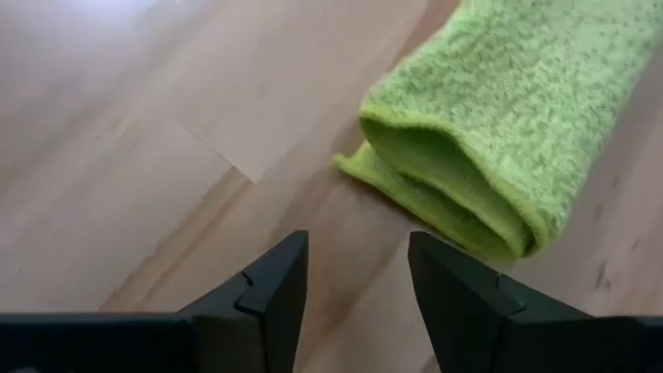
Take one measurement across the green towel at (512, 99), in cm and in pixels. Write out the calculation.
Physical size ≈ 7.3 cm
Opposite edges: (417, 51), (602, 145)
Size in the image = √((602 − 417)² + (145 − 51)²) = 208 px
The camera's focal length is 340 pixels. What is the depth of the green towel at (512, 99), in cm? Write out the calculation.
Depth = focal length × physical size ÷ size in the image = 340 × 7.3 ÷ 208 = 11.9 cm
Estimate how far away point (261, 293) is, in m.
0.06
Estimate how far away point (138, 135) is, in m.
0.13
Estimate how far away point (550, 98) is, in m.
0.12
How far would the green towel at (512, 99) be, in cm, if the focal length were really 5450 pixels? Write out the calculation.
Depth = focal length × physical size ÷ size in the image = 5450 × 7.3 ÷ 208 = 191.3 cm
